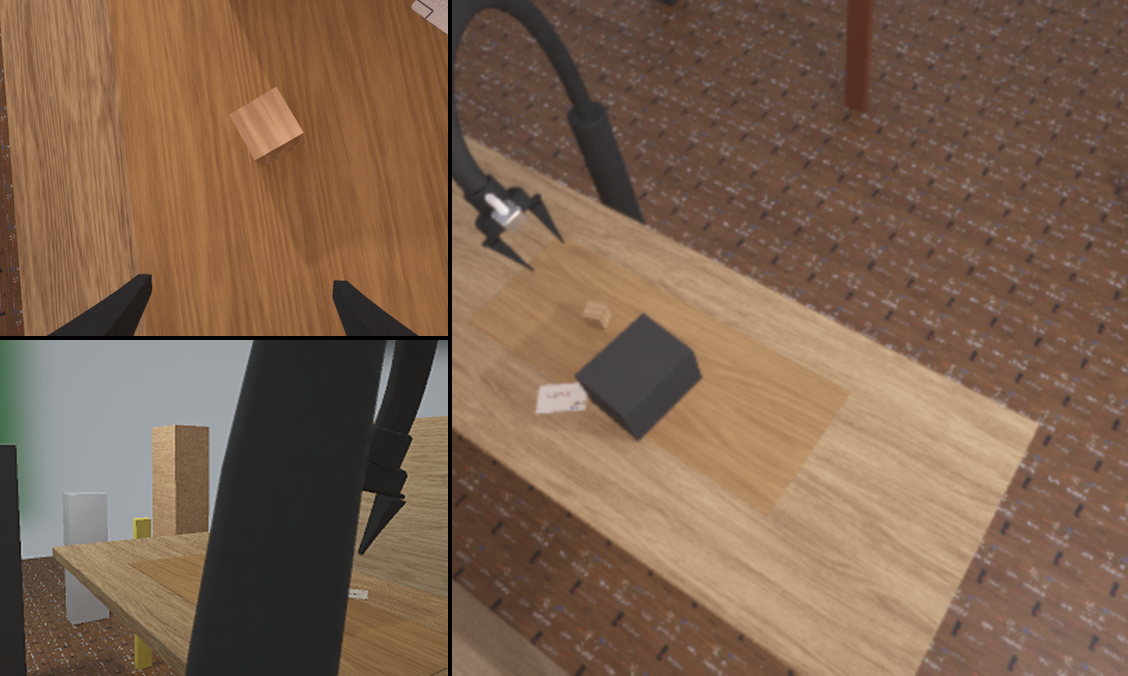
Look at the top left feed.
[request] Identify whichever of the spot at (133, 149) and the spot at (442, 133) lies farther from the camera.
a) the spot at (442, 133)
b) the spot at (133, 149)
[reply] b
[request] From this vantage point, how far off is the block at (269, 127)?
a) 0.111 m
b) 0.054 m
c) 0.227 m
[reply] c
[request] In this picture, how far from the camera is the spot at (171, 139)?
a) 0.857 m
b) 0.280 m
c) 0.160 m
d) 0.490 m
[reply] b
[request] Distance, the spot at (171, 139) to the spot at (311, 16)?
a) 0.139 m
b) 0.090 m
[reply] a
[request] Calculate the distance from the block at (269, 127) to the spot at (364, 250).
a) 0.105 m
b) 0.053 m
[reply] a
